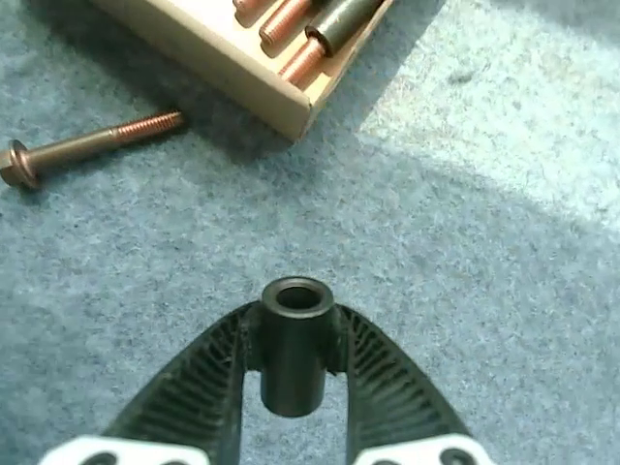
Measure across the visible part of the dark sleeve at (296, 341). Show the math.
True span ~ 3.7 cm
Edge pixels: (294, 277), (299, 415)
Span in the image = sqrt((299 - 294)**2 + (415 - 277)**2) = 138 px
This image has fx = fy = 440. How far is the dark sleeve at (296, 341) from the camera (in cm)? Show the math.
Distance from the camera = focal length * true span / span in the image = 440 * 3.7 / 138 = 11.8 cm
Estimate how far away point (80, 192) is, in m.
0.191
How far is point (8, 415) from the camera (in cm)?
18.5
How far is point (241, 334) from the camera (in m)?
0.105
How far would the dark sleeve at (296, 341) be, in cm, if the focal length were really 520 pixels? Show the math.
Distance from the camera = focal length * true span / span in the image = 520 * 3.7 / 138 = 13.9 cm
